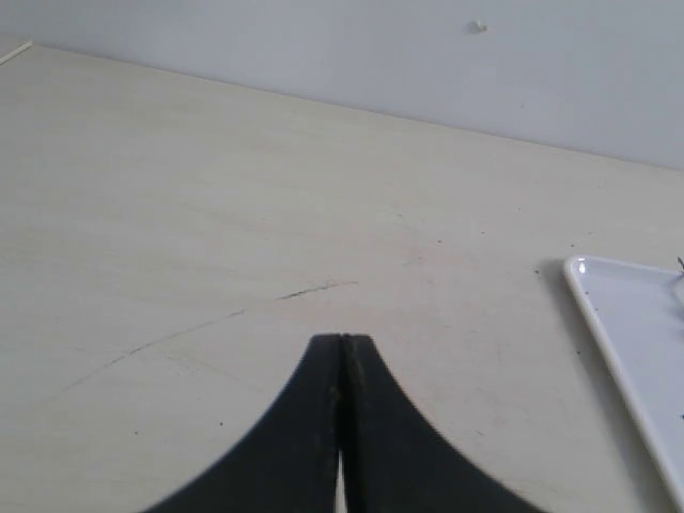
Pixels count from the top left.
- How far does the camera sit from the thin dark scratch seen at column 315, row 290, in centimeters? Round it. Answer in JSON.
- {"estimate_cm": 38}
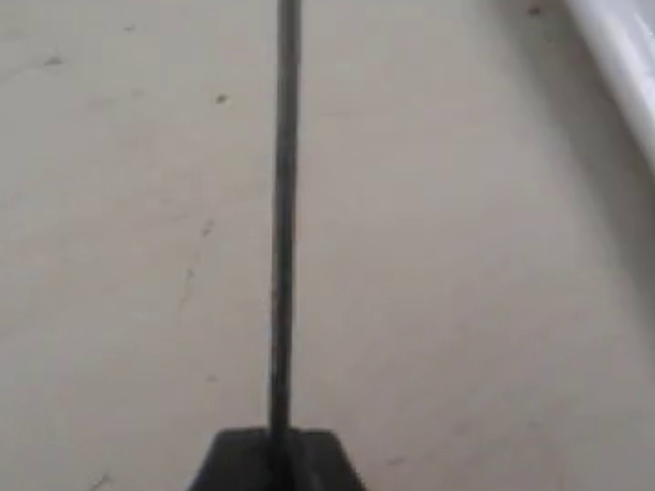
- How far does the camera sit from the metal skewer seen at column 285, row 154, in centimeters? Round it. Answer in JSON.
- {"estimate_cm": 23}
